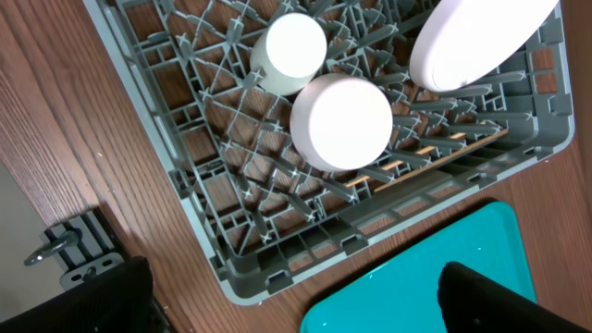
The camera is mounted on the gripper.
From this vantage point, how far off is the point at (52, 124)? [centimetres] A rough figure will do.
33 centimetres
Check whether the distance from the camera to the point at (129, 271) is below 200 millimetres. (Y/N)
Y
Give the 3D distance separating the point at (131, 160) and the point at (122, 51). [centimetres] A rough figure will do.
15 centimetres
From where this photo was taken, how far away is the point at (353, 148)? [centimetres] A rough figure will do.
33 centimetres
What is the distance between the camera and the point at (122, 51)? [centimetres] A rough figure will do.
25 centimetres
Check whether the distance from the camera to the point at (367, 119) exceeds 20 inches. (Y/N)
N
